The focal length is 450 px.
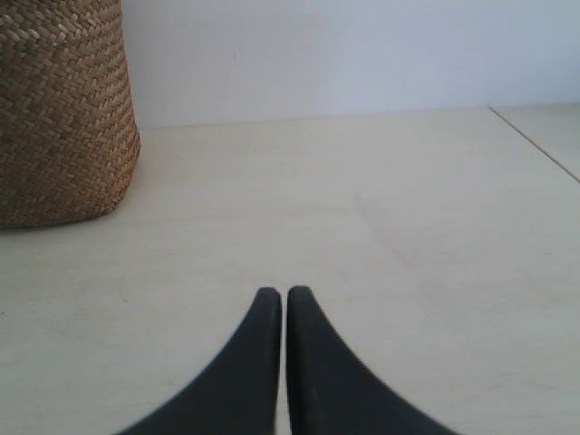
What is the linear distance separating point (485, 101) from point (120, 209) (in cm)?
55.2

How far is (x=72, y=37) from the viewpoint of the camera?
39.1 cm

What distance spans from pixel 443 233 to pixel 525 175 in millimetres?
163

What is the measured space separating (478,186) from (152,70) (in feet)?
1.48

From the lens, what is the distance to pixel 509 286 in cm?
37.6

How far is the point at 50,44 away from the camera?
37.9 centimetres

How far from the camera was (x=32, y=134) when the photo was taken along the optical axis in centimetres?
40.6

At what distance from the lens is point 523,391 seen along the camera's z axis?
29.6cm

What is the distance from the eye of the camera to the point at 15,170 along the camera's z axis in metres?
0.42

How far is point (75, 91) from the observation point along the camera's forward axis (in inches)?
16.18

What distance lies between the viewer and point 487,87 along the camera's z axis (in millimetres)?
680

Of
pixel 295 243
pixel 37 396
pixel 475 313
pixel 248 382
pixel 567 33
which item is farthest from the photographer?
pixel 567 33

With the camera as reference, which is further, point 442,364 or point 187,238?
point 187,238

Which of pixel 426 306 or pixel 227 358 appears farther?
pixel 426 306

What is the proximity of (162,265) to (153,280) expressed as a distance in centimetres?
2.1

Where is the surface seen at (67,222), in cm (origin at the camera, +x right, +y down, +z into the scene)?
(-23.2, 2.5, 47.5)

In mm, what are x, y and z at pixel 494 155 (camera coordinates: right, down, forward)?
(261, -55, 569)
